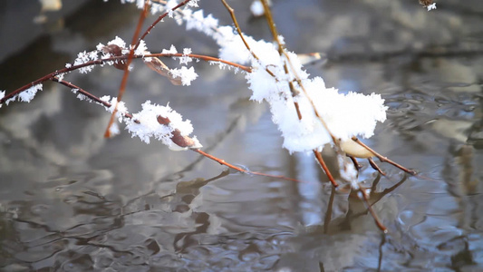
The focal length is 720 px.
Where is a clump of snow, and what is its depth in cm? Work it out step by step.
Location: (304, 94)
Edges: (185, 18), (370, 136)
Apparent size = sqrt((370 - 185)^2 + (136 - 18)^2) = 219 px
Actual size: about 15.3 cm
Distance = focal length * actual size / apparent size = 720 * 15.3 / 219 = 50.3 cm
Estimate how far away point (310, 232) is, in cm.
52.4
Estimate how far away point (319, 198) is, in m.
0.562
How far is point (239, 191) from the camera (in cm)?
57.8
